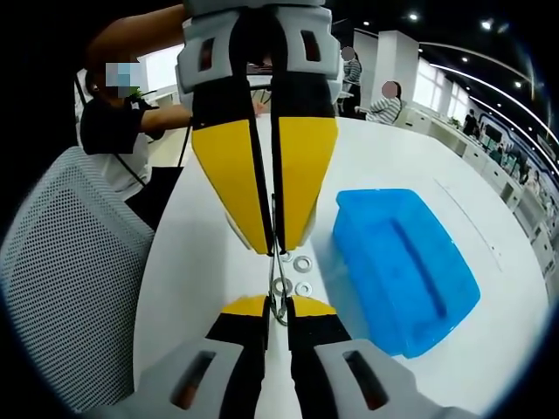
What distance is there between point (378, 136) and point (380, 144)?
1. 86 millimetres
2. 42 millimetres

1.

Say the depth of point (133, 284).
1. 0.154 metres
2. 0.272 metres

1.

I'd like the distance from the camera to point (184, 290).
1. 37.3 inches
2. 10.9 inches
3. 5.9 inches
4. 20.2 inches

3.

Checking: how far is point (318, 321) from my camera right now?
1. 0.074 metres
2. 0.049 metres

1.

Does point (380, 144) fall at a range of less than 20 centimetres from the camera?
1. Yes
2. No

2.

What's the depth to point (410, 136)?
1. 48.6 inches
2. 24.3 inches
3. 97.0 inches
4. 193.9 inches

2.

